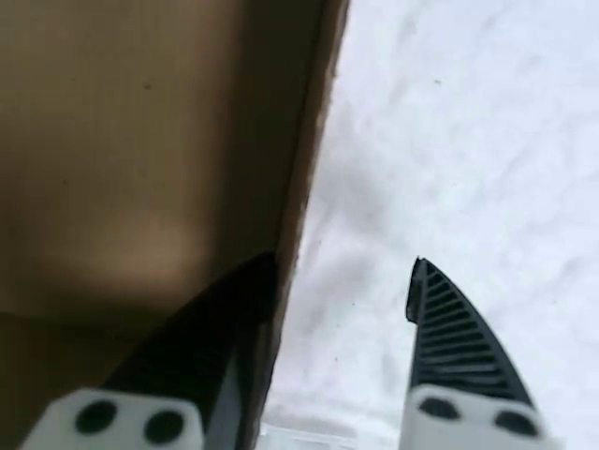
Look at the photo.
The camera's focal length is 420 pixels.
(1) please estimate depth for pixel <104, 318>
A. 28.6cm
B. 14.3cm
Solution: B
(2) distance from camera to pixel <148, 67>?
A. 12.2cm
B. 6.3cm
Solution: A
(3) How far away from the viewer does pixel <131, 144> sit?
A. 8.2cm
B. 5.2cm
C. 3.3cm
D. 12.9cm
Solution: D
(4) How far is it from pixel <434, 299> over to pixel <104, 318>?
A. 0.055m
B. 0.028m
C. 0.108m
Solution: C
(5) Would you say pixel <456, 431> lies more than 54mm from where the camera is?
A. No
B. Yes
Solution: B
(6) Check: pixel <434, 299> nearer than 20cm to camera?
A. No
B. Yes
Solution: B
